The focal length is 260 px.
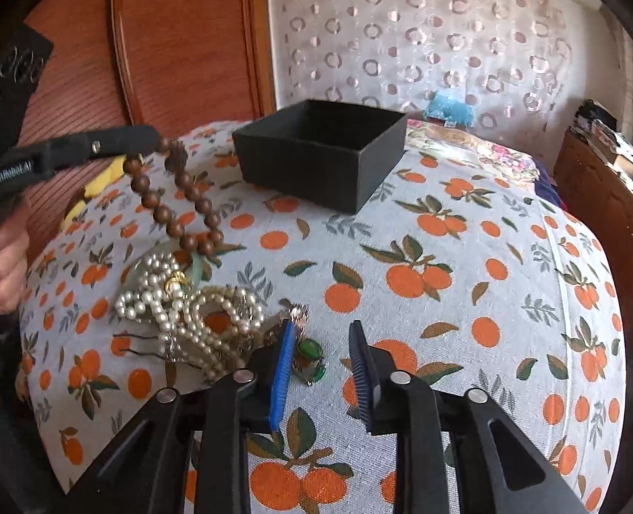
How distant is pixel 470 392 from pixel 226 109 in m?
1.331

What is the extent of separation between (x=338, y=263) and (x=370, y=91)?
6.799 ft

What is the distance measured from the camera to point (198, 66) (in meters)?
0.776

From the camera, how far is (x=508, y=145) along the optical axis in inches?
55.67

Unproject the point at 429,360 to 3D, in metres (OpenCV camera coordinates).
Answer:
(0.061, 0.056, 0.121)

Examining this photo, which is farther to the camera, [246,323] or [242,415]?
[246,323]

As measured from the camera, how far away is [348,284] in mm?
159

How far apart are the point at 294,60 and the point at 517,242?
231.2 cm

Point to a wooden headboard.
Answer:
[177,59]

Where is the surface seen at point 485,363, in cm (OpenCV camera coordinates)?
(9.6, 6.0, 11.4)

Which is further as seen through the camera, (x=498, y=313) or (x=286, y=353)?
(x=498, y=313)

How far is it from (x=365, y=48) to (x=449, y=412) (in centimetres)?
217.5

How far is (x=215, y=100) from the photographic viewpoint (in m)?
0.956

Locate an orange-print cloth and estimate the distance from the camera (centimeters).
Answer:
(448, 243), 17.8 centimeters

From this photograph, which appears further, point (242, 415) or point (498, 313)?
point (498, 313)

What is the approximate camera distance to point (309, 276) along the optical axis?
0.542ft

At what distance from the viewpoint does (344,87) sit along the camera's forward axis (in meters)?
1.768

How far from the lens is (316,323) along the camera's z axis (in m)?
0.142

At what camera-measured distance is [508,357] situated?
113 mm
